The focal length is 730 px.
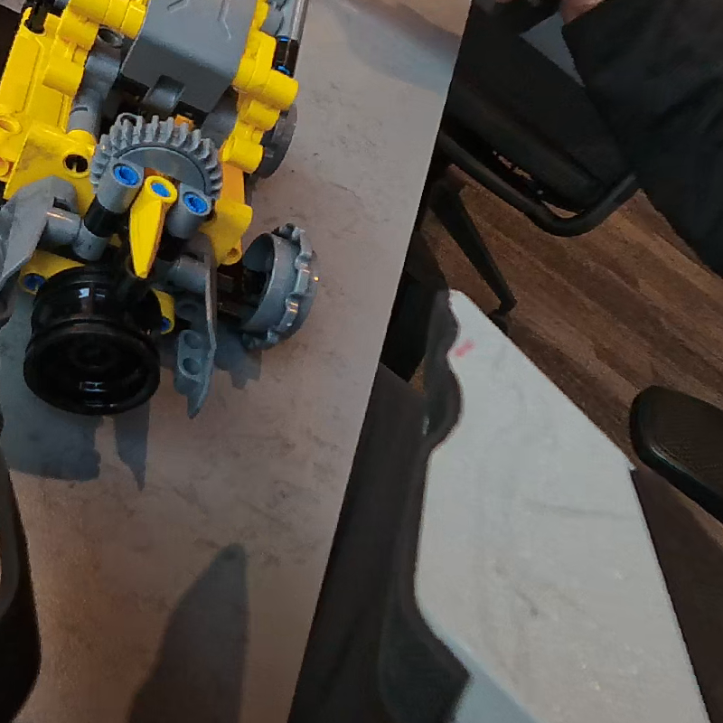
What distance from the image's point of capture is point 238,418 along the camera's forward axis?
213 mm

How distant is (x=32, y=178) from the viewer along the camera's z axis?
0.146m

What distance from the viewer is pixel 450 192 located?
1.592 metres

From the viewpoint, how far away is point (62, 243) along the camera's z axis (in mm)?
145

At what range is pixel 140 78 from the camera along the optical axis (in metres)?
0.150

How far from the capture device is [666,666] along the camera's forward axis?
2.91 inches

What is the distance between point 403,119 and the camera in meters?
0.411

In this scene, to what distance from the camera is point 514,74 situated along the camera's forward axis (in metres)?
1.223
